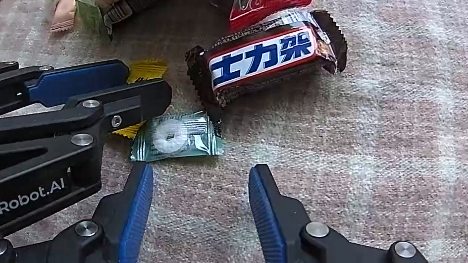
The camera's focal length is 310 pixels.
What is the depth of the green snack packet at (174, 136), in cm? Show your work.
Physical size ≈ 4.3 cm
Edges: (134, 140), (216, 133)
Size in pixels = √((216 - 134)² + (140 - 133)²) = 82 px
Depth = focal length × physical size / size in pixels = 310 × 4.3 / 82 = 16.3 cm
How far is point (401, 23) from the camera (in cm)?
14.1
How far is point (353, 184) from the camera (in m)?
0.12
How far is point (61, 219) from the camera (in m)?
0.15
